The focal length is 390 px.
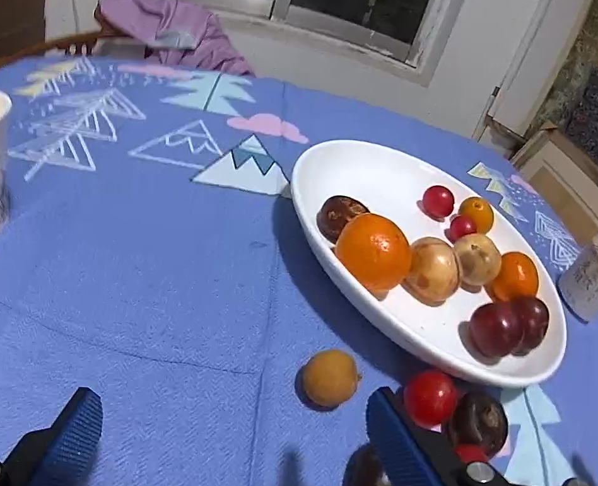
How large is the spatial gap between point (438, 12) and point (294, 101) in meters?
1.19

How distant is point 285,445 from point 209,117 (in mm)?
329

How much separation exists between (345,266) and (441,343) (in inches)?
3.29

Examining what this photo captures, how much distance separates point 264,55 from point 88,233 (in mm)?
1217

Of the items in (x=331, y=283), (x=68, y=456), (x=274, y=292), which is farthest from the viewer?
(x=331, y=283)

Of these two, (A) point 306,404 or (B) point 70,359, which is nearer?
(B) point 70,359

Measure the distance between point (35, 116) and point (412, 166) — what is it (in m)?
0.38

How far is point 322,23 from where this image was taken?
1278 mm

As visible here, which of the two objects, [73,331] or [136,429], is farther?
[73,331]

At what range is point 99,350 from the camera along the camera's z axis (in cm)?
16.2

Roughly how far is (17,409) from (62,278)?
81 millimetres

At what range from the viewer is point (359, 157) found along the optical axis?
0.35m

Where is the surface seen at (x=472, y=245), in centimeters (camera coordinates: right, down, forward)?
(13.9, -0.1, 28.7)

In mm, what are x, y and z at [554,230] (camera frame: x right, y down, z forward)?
(395, -32, 504)

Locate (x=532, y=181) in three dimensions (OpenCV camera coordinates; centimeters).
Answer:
(93.2, -26.7, 132.4)

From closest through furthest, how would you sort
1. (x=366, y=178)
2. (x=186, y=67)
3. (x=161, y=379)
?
(x=161, y=379)
(x=366, y=178)
(x=186, y=67)

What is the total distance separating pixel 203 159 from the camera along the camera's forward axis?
0.32 metres

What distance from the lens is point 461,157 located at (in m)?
0.56

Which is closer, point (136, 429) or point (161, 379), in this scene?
point (136, 429)

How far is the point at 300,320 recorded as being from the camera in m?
0.22

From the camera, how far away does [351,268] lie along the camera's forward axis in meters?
0.22

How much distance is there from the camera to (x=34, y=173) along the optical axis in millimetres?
243

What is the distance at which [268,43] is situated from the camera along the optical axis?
121.9 cm
